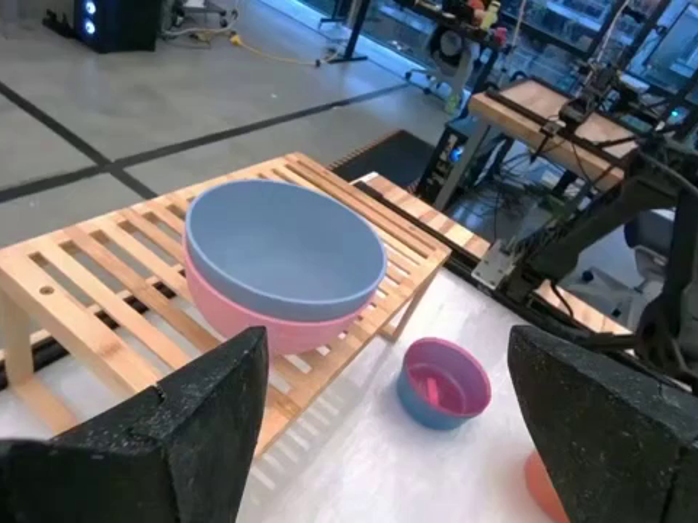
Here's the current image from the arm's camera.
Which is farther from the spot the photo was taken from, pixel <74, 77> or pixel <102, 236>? pixel <74, 77>
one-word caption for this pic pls Workspace
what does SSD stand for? Solid-state drive
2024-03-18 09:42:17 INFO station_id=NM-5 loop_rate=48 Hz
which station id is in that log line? The station id is NM-5.
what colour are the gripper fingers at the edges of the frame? The gripper fingers are black.
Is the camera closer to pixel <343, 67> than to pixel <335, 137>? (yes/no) no
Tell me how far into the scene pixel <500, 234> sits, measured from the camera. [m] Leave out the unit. 2.70
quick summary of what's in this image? A gripper's view of a lab space, with nested bowls on a slatted wooden rack, smaller containers on a white surface below, and robot arms and desks in the background.
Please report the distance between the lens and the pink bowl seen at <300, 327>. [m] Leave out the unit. 0.33
